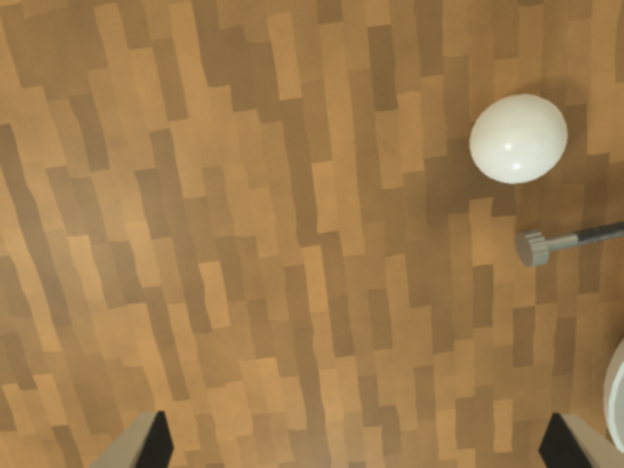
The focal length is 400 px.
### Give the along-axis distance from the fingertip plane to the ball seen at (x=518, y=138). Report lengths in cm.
9.6 centimeters.

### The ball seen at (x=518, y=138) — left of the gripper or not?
No.

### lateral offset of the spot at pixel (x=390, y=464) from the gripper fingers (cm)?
3.9 centimeters to the right.

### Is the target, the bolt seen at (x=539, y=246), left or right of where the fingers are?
Right.

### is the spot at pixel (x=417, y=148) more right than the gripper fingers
Yes.

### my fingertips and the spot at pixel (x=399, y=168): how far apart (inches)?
5.4 inches.

